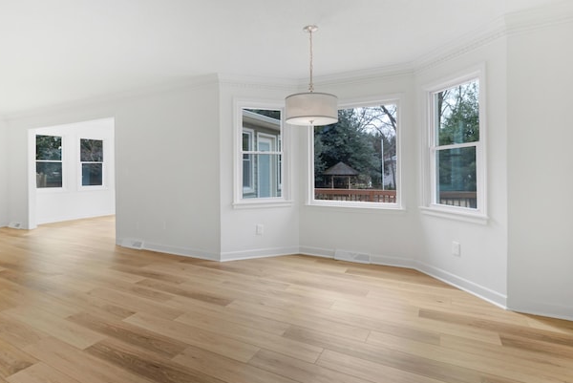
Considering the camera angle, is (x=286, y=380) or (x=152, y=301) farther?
(x=152, y=301)

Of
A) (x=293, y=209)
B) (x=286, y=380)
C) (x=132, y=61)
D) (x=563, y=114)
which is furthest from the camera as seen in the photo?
(x=293, y=209)

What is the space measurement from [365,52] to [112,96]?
4.22 meters

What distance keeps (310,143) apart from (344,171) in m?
0.64

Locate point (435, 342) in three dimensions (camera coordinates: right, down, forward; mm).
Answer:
(1082, 1099, 2328)

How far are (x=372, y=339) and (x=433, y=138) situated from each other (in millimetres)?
2540

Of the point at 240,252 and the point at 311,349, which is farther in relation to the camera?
the point at 240,252

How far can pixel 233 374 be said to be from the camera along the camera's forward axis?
1980 millimetres

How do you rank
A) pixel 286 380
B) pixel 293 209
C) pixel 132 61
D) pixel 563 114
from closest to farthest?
pixel 286 380
pixel 563 114
pixel 132 61
pixel 293 209

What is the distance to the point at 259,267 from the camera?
420cm

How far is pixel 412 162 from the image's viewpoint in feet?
13.5

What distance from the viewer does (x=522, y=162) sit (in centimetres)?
279

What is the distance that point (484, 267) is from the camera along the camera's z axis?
3140 millimetres

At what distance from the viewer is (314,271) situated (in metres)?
4.02

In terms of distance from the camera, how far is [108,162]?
938 cm

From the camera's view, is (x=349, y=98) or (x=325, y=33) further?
(x=349, y=98)

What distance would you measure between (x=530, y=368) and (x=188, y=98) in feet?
15.4

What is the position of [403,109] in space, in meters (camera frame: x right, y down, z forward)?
(1.51, -1.06, 4.11)

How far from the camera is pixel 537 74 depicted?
8.91ft

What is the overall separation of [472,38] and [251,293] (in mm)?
3386

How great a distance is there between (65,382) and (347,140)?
3895mm

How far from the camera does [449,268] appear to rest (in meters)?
3.60

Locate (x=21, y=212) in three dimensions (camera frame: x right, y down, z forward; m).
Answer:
(-6.00, 0.47, 7.35)
